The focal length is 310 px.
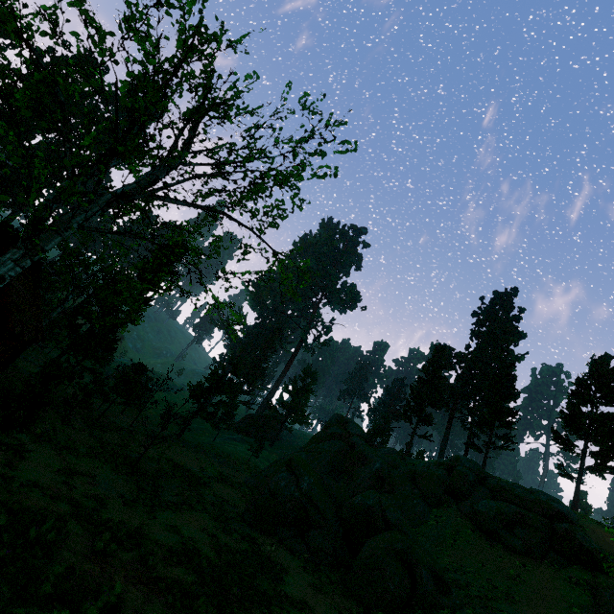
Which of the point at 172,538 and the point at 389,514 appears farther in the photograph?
the point at 389,514

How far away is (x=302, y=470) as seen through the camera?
2197 centimetres

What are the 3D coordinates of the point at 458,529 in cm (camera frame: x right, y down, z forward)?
(1175, 1727, 2388)

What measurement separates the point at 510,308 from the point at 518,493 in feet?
152

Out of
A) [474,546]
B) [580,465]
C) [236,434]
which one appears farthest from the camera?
[236,434]

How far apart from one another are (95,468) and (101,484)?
64.1 inches

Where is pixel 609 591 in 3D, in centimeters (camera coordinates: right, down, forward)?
(1773, 1666, 1798)

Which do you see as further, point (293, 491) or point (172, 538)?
point (293, 491)

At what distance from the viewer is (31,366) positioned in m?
40.5

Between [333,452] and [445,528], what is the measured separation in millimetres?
11758

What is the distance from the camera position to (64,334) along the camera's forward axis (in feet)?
198

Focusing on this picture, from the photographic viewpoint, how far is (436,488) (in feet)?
89.8

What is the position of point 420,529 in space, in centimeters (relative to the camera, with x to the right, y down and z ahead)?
(921, 1798, 2486)

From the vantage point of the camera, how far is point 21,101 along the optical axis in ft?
25.9

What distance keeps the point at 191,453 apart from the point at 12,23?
1305 inches

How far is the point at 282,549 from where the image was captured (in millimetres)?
18297

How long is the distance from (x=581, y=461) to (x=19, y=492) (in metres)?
39.6

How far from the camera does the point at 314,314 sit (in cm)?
6975

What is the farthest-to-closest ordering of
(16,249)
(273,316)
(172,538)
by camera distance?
(273,316) > (172,538) > (16,249)

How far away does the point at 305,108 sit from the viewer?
12055 mm

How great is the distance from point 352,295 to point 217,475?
49.5m

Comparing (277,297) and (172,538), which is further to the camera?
(277,297)

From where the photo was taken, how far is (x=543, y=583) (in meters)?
18.9
